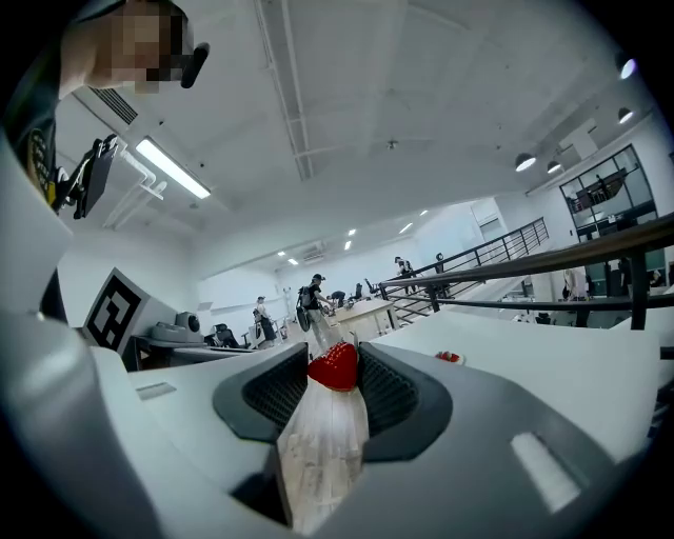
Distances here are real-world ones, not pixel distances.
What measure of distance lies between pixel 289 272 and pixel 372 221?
4392mm

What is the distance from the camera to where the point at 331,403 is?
4.863 ft

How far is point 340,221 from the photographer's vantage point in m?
3.010

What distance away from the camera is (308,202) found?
298.5cm

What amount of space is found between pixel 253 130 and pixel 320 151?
1029 millimetres

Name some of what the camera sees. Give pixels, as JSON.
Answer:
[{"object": "red strawberry", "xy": [335, 366]}]

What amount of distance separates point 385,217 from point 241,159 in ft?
9.269

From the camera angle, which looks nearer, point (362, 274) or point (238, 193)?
point (238, 193)

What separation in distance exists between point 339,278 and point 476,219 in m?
5.887

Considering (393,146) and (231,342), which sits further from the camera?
(231,342)

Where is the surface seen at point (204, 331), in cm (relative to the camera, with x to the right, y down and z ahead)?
(-277.9, 134.7, 265.1)

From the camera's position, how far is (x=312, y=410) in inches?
55.63

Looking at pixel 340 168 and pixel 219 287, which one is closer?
pixel 340 168

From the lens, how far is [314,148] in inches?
94.92

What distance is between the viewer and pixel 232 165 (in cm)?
205.8

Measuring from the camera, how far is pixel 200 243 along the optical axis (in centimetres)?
284.4

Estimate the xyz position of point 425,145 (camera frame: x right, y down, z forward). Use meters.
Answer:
(2.190, -2.981, 3.013)

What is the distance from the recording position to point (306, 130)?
191.5 centimetres
